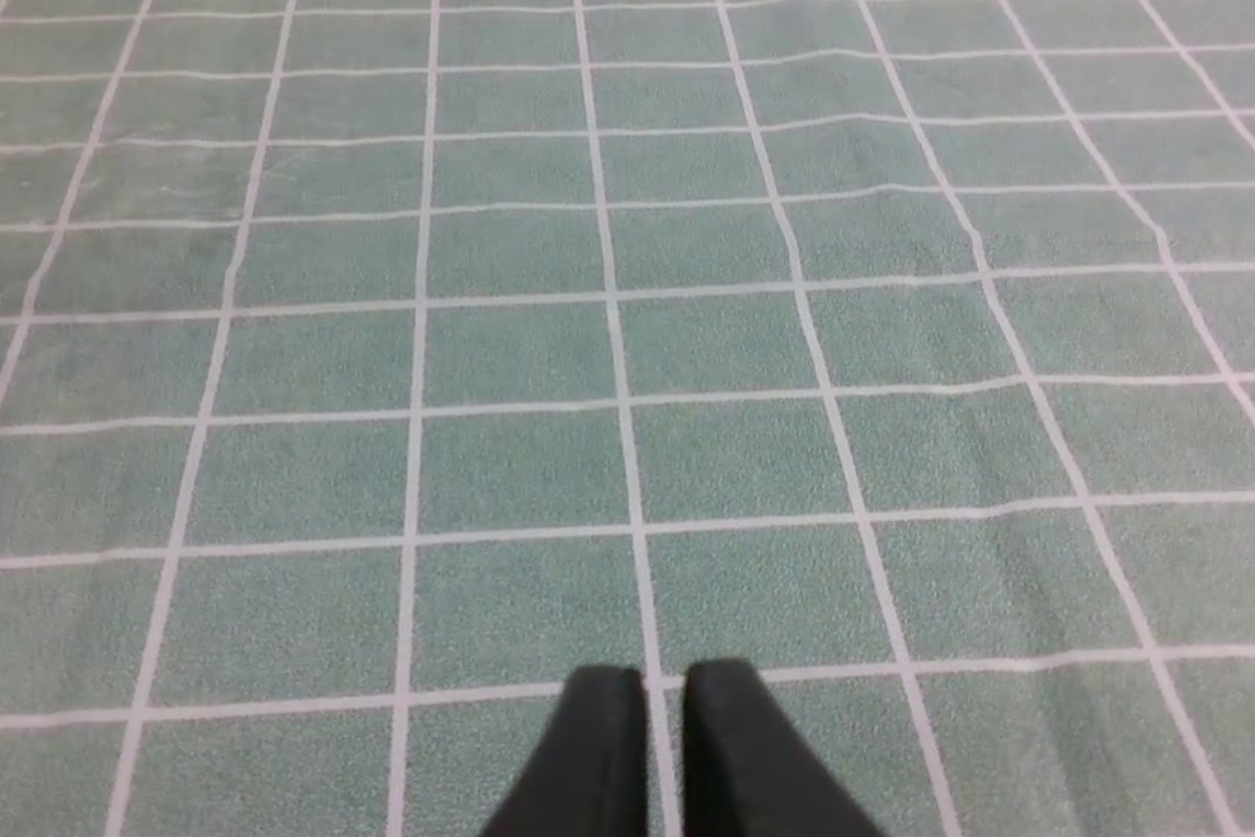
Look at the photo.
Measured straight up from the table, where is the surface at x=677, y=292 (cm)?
0.0

